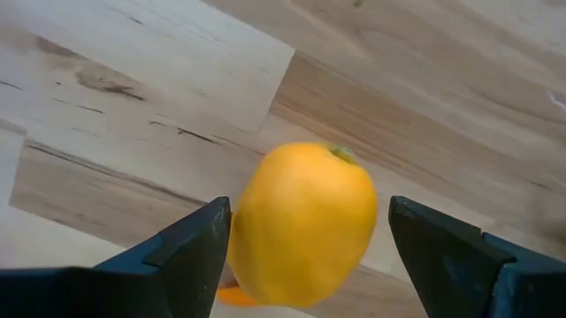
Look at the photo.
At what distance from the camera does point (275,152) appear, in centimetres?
11.5 centimetres
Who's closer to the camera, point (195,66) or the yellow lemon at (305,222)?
the yellow lemon at (305,222)
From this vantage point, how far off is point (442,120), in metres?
0.141 metres
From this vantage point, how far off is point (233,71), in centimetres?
13.2 centimetres
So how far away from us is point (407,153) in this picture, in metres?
0.145 metres
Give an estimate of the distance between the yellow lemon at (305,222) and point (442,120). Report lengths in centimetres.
9.2 centimetres
